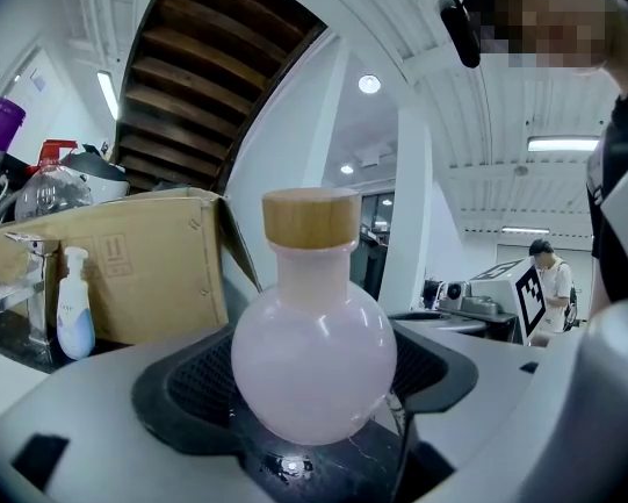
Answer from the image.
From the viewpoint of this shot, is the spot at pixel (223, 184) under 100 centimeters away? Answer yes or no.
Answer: No.
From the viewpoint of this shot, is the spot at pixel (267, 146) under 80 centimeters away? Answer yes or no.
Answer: No.
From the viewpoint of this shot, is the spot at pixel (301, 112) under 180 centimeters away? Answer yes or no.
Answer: Yes.
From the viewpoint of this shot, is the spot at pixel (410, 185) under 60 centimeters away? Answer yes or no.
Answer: No.
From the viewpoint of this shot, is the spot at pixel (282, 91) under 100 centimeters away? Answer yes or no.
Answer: No.
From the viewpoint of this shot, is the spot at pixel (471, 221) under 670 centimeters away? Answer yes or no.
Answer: Yes.
